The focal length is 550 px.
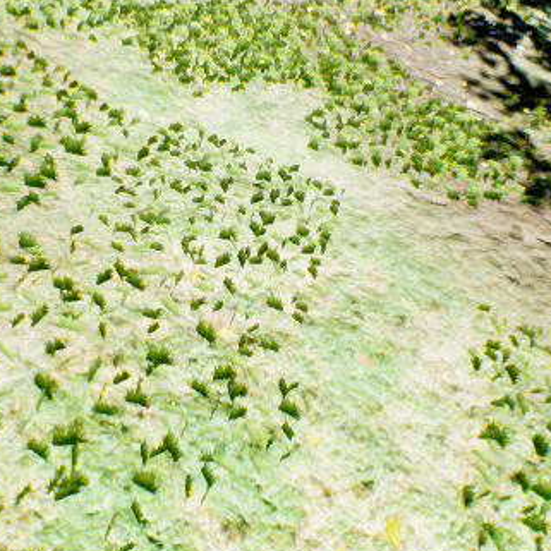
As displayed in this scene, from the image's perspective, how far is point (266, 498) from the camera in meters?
2.30

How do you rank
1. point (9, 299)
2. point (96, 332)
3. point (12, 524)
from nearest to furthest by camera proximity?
point (12, 524), point (9, 299), point (96, 332)

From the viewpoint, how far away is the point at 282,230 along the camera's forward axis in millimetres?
3415

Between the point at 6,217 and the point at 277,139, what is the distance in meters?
2.07

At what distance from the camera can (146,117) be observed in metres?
3.80

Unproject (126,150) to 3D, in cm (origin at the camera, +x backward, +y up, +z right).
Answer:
(-339, 81, -96)

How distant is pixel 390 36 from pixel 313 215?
3.60 m

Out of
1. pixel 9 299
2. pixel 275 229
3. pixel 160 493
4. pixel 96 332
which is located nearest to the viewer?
pixel 160 493

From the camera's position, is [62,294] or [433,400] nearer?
[62,294]

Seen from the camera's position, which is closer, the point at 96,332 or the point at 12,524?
the point at 12,524

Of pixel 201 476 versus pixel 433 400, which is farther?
pixel 433 400

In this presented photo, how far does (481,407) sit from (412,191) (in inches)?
66.2

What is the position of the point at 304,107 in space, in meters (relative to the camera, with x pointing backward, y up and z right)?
(-4.52, 1.44, 0.24)

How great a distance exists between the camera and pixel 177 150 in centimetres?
365

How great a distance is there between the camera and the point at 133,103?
3.86 metres

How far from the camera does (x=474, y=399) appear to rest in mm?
3016

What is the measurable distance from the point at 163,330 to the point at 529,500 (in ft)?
6.08

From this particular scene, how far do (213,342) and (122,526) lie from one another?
88cm

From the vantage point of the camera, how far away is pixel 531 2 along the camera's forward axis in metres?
8.95

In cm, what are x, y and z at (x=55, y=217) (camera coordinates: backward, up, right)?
(-289, 33, -119)

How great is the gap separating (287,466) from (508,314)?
184 centimetres

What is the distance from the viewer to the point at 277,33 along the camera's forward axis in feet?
16.8

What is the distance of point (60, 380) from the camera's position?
2.28 metres
